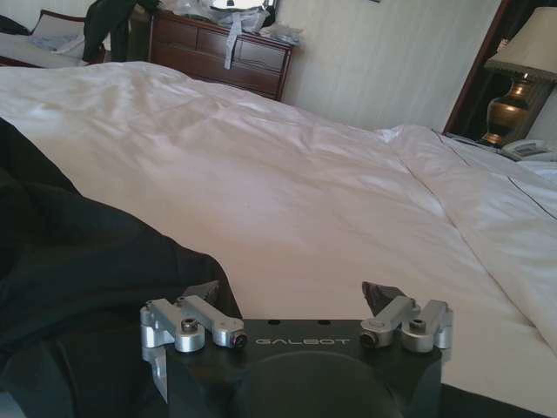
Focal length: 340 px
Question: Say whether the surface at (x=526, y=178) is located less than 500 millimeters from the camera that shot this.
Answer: no

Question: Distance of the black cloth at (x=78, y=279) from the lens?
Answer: 20.4 centimeters

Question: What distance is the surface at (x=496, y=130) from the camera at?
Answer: 202.0 centimeters

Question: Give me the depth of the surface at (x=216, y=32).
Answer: 269.4 centimeters

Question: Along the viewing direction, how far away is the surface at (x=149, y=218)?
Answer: 38.9 centimeters

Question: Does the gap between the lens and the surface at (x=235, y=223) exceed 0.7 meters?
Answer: no

